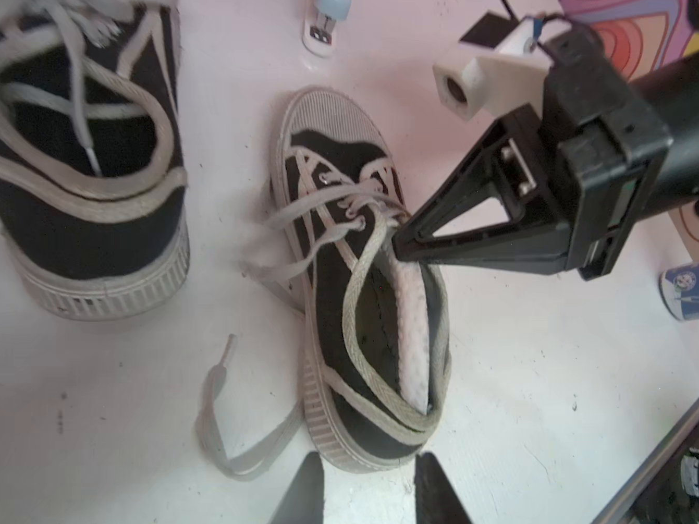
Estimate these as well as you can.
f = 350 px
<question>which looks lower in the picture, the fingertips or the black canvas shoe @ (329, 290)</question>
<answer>the fingertips</answer>
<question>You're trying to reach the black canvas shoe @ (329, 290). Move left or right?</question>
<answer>left</answer>
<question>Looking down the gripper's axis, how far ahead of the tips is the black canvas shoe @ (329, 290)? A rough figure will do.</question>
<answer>10 centimetres</answer>
